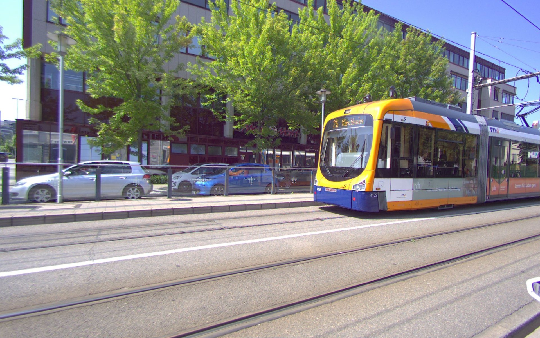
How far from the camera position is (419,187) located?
8.13 m

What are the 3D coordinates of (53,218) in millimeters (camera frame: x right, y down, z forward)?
(-4489, 936, 5683)

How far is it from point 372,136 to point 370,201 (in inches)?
112

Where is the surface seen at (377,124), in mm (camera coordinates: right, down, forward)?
(2884, -1222, 7617)

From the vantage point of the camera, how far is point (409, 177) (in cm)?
789

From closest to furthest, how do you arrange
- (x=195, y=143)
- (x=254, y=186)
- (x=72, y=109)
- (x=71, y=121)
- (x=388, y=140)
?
(x=388, y=140) → (x=254, y=186) → (x=71, y=121) → (x=72, y=109) → (x=195, y=143)

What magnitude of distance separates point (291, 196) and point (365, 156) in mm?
2588

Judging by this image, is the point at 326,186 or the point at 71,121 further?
the point at 71,121

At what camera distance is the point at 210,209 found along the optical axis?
7149 mm

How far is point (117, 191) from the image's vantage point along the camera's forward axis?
991 cm

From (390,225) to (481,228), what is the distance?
2.07 m

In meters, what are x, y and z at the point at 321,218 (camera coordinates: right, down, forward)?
(1.20, 1.12, 6.76)

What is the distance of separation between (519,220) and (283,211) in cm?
633

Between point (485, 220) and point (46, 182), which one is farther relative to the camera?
point (46, 182)

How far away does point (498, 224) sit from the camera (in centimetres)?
658

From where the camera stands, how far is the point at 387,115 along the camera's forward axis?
24.2ft

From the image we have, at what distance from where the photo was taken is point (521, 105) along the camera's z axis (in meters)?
15.6

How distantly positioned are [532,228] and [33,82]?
2338cm

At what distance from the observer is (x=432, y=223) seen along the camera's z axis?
646cm

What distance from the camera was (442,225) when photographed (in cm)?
627

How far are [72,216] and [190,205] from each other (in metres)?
2.50

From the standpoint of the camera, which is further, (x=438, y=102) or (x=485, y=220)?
(x=438, y=102)

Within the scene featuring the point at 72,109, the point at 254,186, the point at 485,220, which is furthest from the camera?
the point at 72,109
